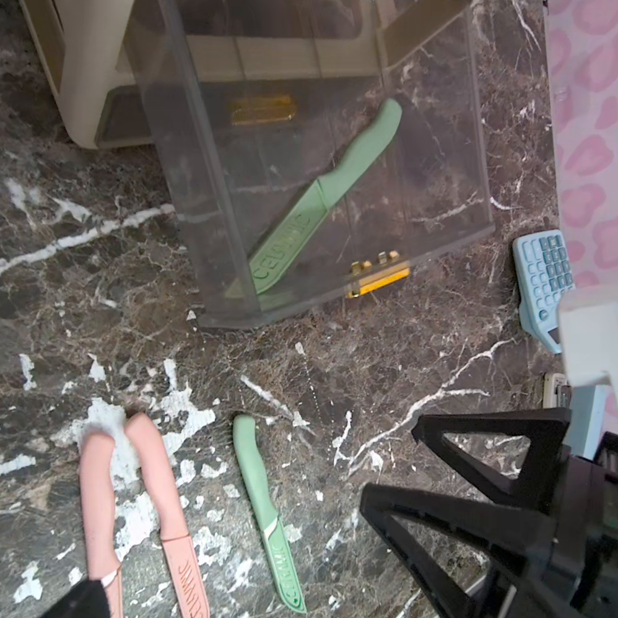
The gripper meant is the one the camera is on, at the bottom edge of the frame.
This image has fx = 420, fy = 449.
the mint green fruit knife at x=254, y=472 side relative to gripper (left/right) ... left
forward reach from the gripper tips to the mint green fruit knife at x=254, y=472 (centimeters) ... 18.7
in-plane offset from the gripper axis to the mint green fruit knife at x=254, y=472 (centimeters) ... 4.1 to the left; 12.2 down
